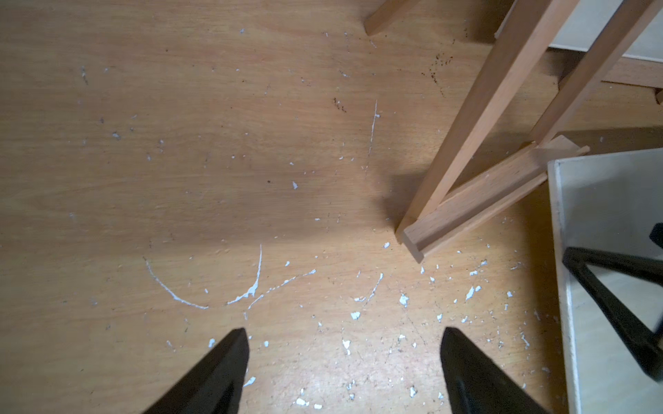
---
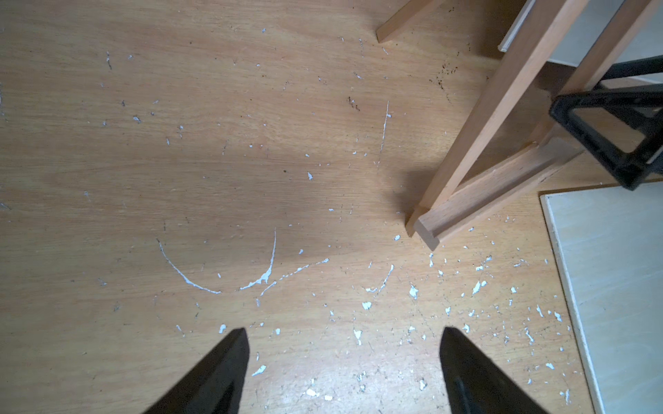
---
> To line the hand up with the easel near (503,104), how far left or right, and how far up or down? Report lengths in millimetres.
right by 98 millimeters, up by 78 millimeters
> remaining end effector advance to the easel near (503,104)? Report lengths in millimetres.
89 millimeters
